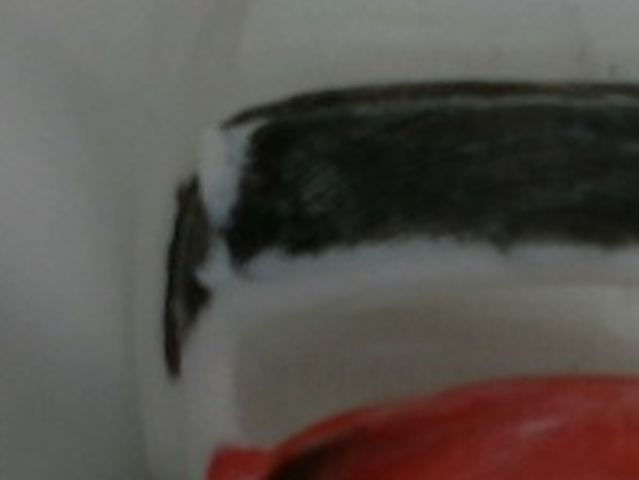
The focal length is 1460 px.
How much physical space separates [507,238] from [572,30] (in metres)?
0.019

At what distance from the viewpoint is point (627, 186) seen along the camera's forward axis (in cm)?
8.7

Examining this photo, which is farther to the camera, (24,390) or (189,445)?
(24,390)

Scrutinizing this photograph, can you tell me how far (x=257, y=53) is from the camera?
0.097 metres

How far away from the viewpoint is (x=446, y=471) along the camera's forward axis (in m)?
0.084

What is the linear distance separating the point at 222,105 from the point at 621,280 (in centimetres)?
2.9

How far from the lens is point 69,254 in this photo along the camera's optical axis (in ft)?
0.431

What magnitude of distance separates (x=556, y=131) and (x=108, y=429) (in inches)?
2.38

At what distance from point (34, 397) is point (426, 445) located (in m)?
0.057

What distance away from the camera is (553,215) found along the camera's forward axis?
3.41 inches

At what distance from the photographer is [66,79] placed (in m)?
0.130

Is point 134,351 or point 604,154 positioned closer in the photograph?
point 604,154

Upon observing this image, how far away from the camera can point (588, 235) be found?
0.283ft

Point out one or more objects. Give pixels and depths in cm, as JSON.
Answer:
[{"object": "shoe", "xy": [533, 400], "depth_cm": 8.5}]

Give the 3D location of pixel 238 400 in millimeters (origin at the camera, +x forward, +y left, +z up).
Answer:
(90, 5, -10)

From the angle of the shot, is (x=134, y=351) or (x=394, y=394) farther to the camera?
(x=134, y=351)

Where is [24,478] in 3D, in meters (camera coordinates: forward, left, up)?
(0.133, 0.026, -0.021)

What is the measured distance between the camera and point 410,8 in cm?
9.8
